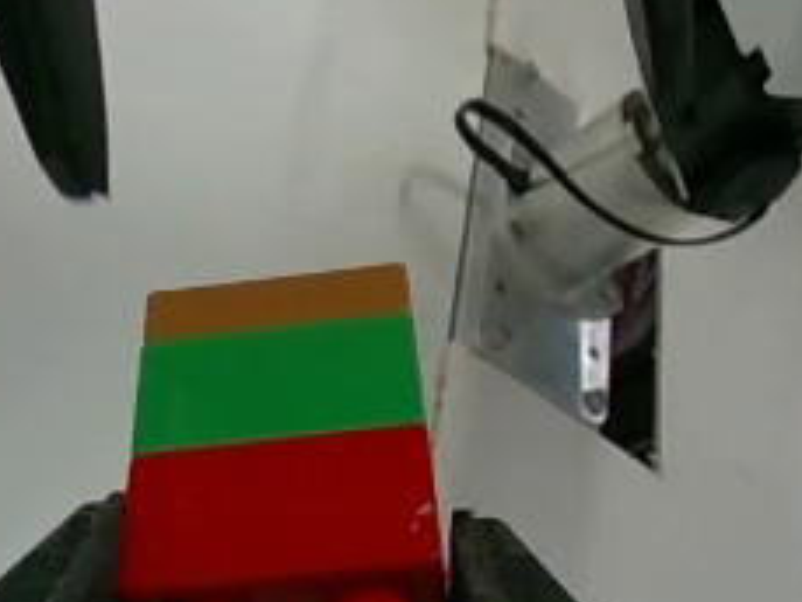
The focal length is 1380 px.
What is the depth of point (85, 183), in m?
0.181
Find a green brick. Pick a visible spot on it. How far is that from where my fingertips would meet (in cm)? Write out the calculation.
Where the fingertips would meet: pixel (294, 547), depth ≈ 14.9 cm
Green brick: pixel (323, 376), depth ≈ 15.2 cm
Forward = object depth − fingertip depth = 15.2 − 14.9 = 0.3 cm
Right of the fingertips ≈ 0.3 cm
Down from the fingertips ≈ -1.8 cm
Straight-line distance = √(forward² + right² + down²) = √(0.3² + 0.3² + (-1.8)²) = 1.8 cm
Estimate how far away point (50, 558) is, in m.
0.130
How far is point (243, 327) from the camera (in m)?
0.160
